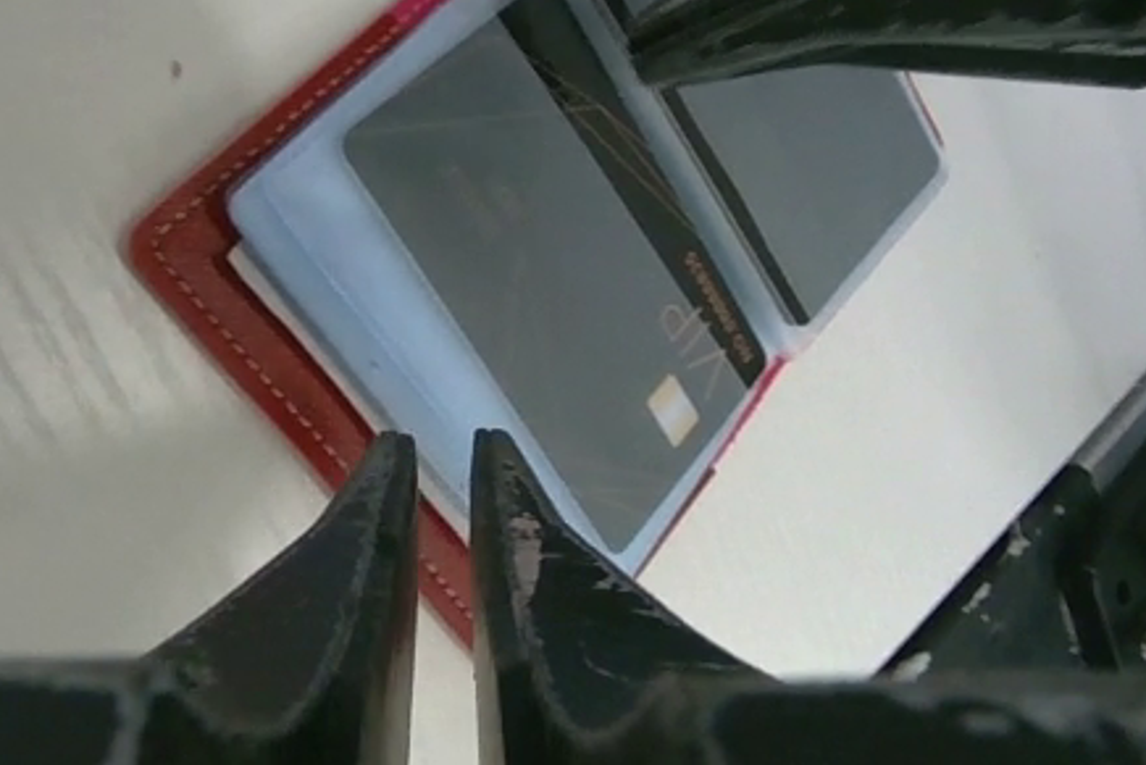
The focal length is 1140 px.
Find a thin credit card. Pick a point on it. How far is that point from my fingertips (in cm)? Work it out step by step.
Where the fingertips would meet: at (442, 458), depth ≈ 14.9 cm
Thin credit card: at (505, 166), depth ≈ 18.7 cm
Ahead = object depth - fingertip depth = 18.7 - 14.9 = 3.8 cm
Right of the fingertips ≈ 1.0 cm
Down from the fingertips ≈ -4.3 cm
Straight-line distance = sqrt(ahead^2 + right^2 + down^2) = sqrt(3.8^2 + 1.0^2 + (-4.3)^2) = 5.8 cm
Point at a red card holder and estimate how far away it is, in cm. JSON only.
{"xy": [180, 235], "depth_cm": 16.4}
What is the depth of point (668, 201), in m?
0.204
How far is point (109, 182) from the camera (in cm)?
16.0
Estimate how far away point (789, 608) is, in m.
0.232
